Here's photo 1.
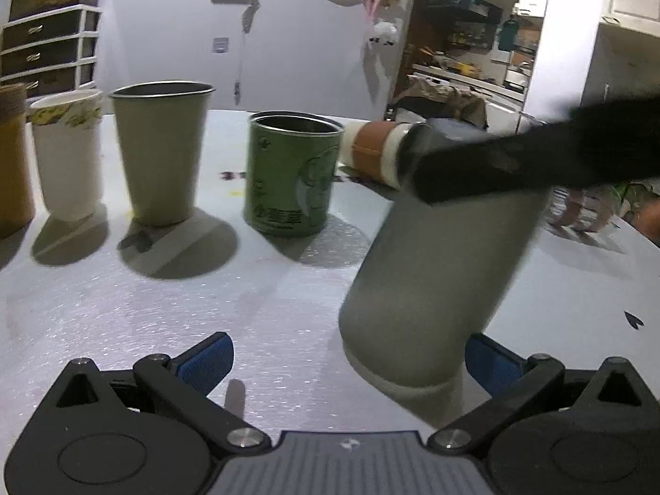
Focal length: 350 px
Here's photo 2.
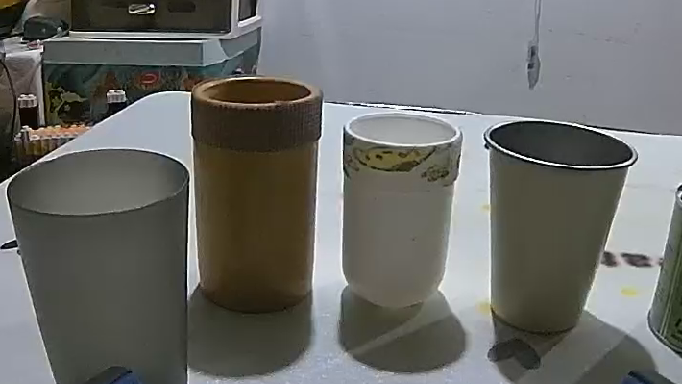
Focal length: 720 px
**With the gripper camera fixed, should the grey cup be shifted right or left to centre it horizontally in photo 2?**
Left.

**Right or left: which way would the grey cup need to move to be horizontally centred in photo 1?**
Right.

